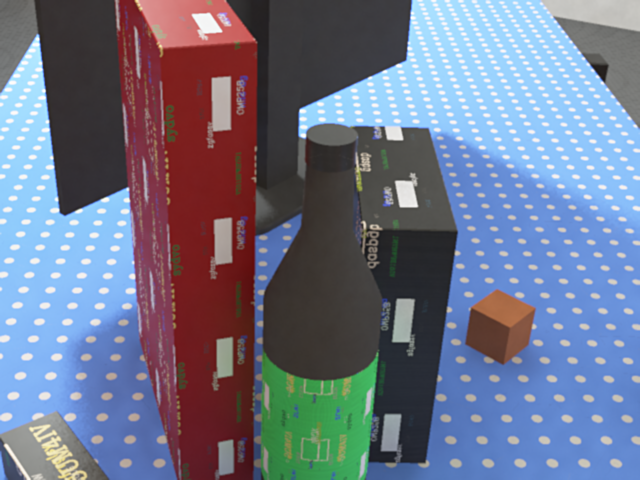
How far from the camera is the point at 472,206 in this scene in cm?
109.3

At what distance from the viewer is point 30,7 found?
3.526m

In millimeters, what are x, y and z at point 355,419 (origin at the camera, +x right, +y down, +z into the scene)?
(23, 117, 617)

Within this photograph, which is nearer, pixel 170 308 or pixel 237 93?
pixel 237 93

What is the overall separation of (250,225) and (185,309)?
72 mm

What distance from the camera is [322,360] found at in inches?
22.84

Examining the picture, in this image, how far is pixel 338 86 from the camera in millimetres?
1170

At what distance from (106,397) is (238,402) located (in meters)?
0.171

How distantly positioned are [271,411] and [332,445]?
0.150 feet

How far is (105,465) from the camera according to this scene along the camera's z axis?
723 millimetres

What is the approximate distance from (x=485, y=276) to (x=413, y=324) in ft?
1.051

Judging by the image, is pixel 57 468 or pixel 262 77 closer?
pixel 57 468

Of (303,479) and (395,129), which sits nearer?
(303,479)

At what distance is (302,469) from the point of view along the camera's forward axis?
63.0 centimetres

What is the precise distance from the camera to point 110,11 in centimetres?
84.5

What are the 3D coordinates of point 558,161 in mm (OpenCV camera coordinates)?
(303, -100, 1202)

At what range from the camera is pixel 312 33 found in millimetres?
1090
